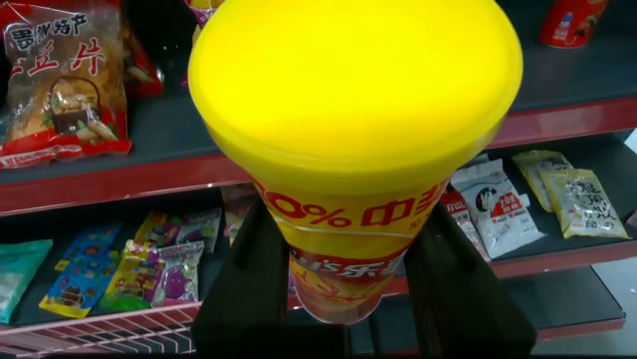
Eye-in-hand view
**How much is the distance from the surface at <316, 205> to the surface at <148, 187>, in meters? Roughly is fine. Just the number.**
0.39

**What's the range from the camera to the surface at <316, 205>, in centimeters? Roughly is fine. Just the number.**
6

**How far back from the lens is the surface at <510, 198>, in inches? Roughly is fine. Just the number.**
30

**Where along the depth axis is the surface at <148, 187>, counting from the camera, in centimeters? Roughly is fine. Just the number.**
40

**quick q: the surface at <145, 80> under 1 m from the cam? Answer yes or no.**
yes

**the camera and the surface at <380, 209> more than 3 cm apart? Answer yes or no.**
yes

